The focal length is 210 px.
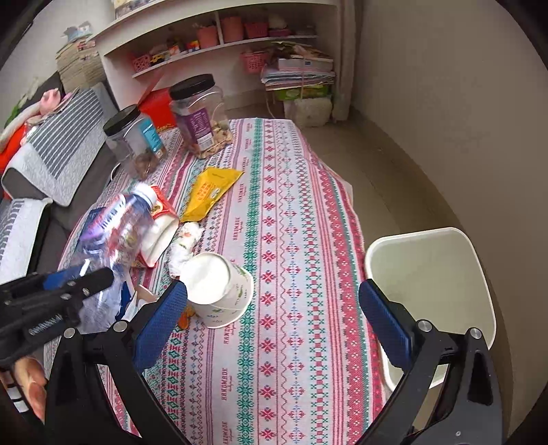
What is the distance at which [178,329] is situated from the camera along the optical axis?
0.746 feet

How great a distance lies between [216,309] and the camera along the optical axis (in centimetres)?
18.5

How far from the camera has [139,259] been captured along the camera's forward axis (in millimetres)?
253

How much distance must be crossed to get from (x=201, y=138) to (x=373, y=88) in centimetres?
78.9

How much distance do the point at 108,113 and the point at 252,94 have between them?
85.8 cm

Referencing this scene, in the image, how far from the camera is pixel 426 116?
495mm

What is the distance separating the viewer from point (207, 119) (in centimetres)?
36.4

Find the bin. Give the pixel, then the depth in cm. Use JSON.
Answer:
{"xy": [442, 253], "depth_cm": 30.1}

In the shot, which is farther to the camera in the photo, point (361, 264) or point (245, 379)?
point (361, 264)

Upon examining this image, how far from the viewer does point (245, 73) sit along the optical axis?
1005 millimetres

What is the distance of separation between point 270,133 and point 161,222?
1.027 ft

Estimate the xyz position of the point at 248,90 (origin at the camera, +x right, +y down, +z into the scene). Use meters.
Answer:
(-0.156, -0.811, 1.097)

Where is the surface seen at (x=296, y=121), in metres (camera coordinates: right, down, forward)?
(0.104, -0.470, 0.885)

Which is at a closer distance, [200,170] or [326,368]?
[326,368]

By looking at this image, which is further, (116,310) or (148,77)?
(148,77)

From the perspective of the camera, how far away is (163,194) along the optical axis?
37.9 cm

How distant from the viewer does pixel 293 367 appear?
0.193 meters

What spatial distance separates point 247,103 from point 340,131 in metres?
0.617
